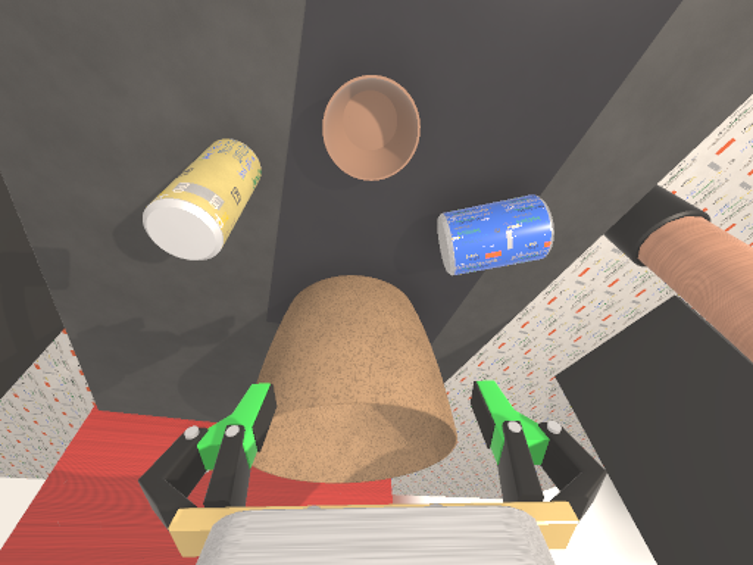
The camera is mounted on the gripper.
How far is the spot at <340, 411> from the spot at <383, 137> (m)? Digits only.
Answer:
0.420
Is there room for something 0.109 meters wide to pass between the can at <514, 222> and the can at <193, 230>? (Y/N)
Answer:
Y.
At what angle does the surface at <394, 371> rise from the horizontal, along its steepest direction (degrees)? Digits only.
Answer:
88
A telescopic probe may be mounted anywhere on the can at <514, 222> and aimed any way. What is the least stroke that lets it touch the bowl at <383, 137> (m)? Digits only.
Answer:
0.078
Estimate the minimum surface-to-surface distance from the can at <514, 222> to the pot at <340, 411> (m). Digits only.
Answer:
0.078
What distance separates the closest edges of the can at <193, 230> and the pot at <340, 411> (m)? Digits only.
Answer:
0.135
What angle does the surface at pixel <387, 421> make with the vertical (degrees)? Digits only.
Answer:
4
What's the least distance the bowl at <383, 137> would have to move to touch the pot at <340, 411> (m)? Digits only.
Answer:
0.149
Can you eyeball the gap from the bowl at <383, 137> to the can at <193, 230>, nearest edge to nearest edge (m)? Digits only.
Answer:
0.078
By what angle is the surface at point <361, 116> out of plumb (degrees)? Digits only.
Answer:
90
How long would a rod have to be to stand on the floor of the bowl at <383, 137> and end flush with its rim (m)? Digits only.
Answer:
0.035
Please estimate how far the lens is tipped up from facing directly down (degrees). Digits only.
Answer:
43
